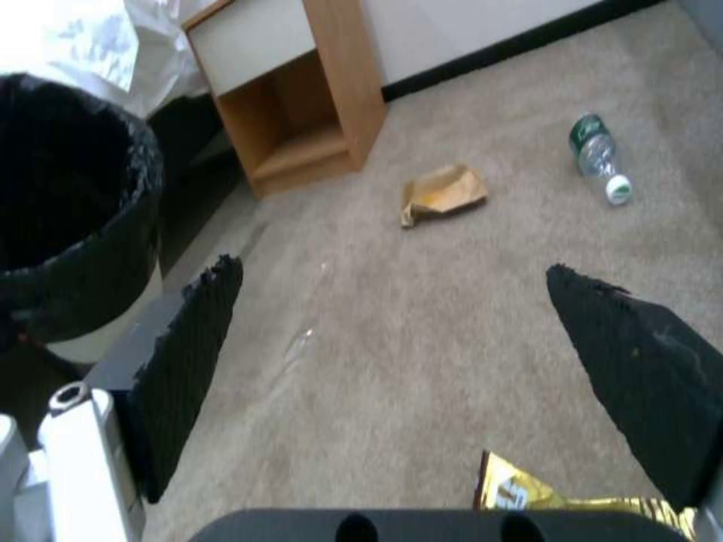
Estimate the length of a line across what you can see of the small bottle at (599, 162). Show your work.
Real span ≈ 14.7 cm
Edges: (582, 117), (616, 204)
Span in the image = √((616 - 582)² + (204 - 117)²) = 93 px
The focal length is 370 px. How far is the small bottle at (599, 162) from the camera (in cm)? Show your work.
Depth = focal length · real span / span in the image = 370 · 14.7 / 93 = 58.5 cm
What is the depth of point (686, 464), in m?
0.072
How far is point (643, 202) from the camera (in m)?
0.566
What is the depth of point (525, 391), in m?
0.452
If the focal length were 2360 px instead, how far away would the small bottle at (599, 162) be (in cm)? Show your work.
Depth = focal length · real span / span in the image = 2360 · 14.7 / 93 = 373.0 cm
